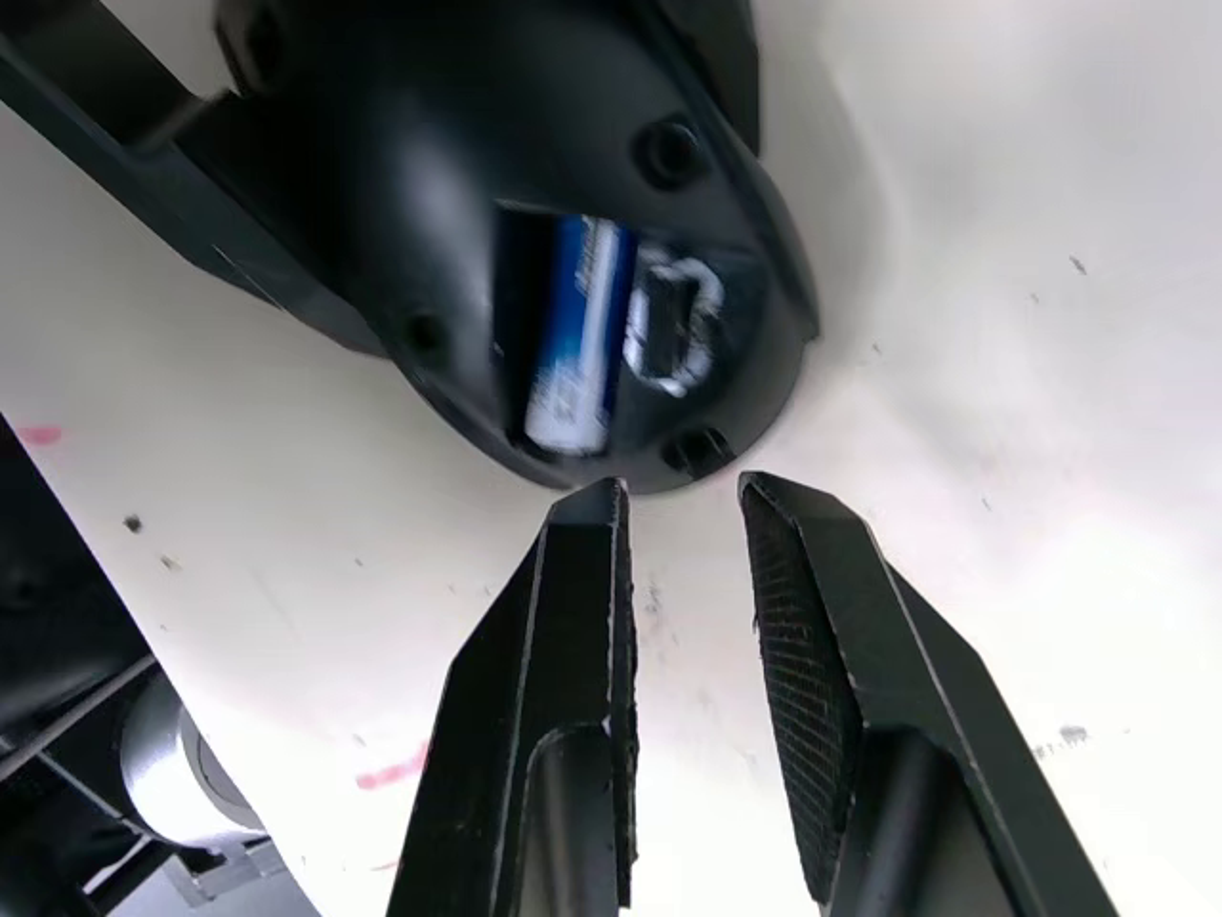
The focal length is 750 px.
The blue-and-white battery is approximately 0.4 inches in width.
The depth of the blue-and-white battery is 4.0 inches.
